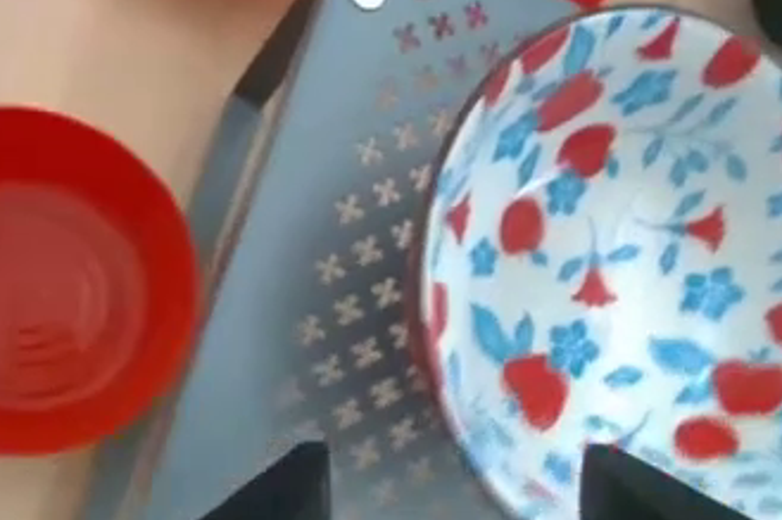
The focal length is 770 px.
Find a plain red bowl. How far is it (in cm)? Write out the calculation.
Position in the image: (13, 293)
Endpoints: (9, 108), (9, 452)
Span in the image = 452 - 108 = 344 px
True span ~ 12.1 cm
Distance from the camera = focal length * true span / span in the image = 770 * 12.1 / 344 = 27.1 cm
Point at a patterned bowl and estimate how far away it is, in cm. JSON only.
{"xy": [647, 264], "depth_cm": 20.9}
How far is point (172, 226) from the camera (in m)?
0.286
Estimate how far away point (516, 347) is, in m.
0.198
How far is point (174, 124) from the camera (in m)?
0.325
